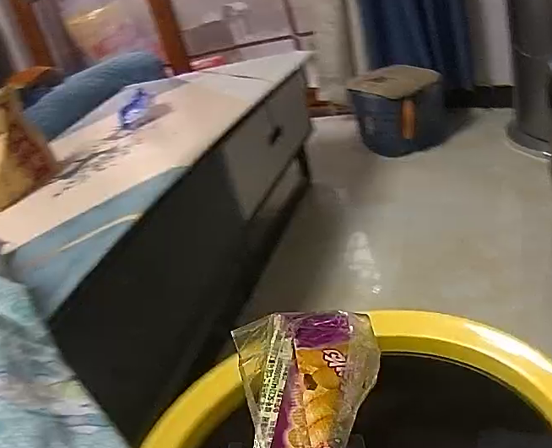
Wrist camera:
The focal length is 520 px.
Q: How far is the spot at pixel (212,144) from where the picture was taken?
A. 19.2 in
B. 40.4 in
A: B
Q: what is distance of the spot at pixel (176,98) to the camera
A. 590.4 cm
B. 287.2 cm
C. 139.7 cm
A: C
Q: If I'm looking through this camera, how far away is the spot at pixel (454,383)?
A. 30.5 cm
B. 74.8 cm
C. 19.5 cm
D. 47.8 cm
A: A
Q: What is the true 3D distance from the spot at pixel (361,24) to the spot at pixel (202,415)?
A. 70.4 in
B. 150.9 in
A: A
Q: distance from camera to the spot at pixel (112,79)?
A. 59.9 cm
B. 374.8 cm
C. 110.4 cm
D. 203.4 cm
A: D
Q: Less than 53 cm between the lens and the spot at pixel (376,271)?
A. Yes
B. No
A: B
